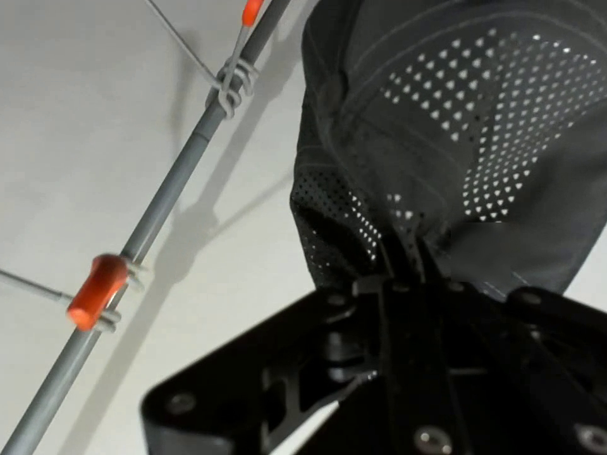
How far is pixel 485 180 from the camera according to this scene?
0.153 metres

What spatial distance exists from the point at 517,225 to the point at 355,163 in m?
0.063

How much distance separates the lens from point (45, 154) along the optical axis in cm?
85.2

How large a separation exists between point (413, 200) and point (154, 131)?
0.809m

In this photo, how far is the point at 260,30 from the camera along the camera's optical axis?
0.780m

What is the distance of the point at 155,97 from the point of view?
912mm

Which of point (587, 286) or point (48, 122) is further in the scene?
point (48, 122)

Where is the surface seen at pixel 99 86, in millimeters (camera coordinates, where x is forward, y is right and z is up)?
(926, -399, 276)

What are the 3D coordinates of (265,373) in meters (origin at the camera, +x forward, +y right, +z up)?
(0.097, -0.008, -0.031)

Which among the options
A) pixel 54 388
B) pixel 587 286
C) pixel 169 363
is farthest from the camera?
pixel 587 286

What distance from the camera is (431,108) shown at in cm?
14.2

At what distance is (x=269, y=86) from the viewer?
926mm

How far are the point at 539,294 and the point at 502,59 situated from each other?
69mm

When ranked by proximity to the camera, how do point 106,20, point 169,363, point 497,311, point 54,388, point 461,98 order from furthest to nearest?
1. point 106,20
2. point 169,363
3. point 54,388
4. point 461,98
5. point 497,311

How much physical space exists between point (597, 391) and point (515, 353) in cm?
2.9

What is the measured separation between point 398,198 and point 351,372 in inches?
2.22

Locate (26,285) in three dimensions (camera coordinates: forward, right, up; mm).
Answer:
(488, -284, -60)

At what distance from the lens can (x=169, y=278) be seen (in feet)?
2.413

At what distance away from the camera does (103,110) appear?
898 mm

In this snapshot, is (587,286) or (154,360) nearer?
(154,360)

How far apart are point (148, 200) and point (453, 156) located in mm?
729

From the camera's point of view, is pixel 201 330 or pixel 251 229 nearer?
pixel 201 330

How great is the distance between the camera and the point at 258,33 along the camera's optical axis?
0.776 meters
